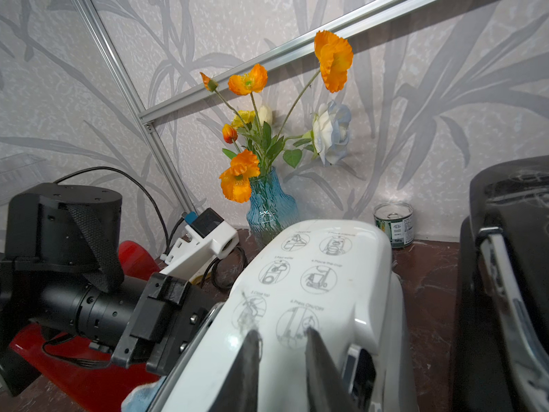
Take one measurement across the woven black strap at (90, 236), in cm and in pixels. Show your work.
Physical span ≈ 7.7 cm
Edge pixels: (80, 204), (109, 292)
Apparent span = sqrt((109 - 80)^2 + (292 - 204)^2) = 93 px
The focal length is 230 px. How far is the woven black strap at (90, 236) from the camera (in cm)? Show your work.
Distance = focal length * physical span / apparent span = 230 * 7.7 / 93 = 19.0 cm
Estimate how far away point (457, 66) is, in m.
0.36
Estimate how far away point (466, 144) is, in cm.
39.9
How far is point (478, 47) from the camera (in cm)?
33.7
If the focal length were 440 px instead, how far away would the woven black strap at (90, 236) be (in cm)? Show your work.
Distance = focal length * physical span / apparent span = 440 * 7.7 / 93 = 36.4 cm
